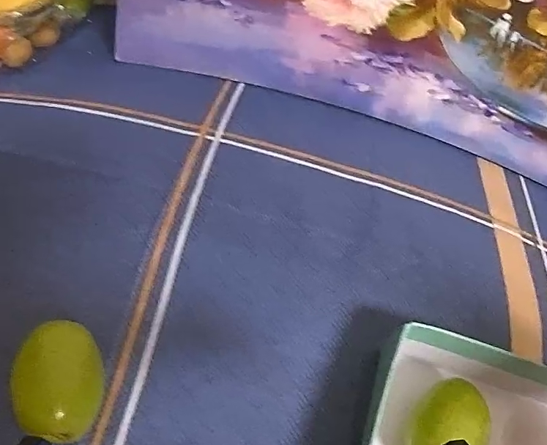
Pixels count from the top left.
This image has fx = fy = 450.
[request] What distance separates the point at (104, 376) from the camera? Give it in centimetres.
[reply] Approx. 17.9 centimetres
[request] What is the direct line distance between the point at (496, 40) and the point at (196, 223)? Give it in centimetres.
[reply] Approx. 24.2 centimetres
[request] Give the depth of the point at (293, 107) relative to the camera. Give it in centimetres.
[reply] Approx. 31.5 centimetres
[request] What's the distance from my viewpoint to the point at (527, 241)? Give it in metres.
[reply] Approx. 0.285 metres
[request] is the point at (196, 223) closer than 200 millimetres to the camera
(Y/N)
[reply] N
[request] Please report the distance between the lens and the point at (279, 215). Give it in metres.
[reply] Approx. 0.249 metres
